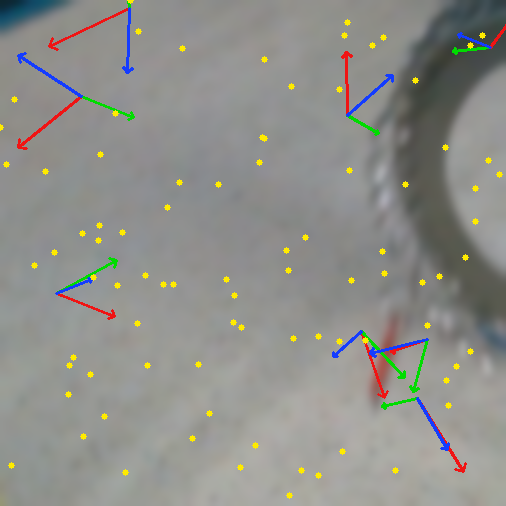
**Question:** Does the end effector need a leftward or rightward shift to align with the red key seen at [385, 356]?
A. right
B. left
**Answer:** A

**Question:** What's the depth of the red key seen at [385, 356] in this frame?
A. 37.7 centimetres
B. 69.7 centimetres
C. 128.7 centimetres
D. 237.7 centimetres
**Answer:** A

